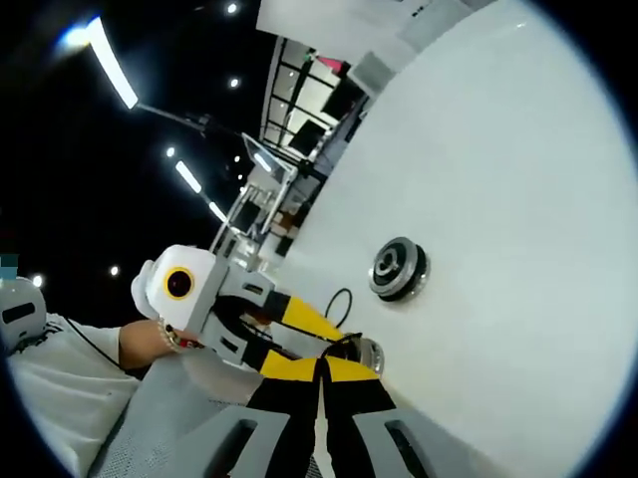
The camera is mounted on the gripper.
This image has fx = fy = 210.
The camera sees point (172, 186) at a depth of 273.6 centimetres.
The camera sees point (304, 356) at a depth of 20.9 centimetres.
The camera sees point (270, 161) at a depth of 74.3 centimetres.
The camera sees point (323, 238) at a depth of 37.3 centimetres.
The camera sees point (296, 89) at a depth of 286.9 centimetres.
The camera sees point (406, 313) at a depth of 12.3 centimetres.
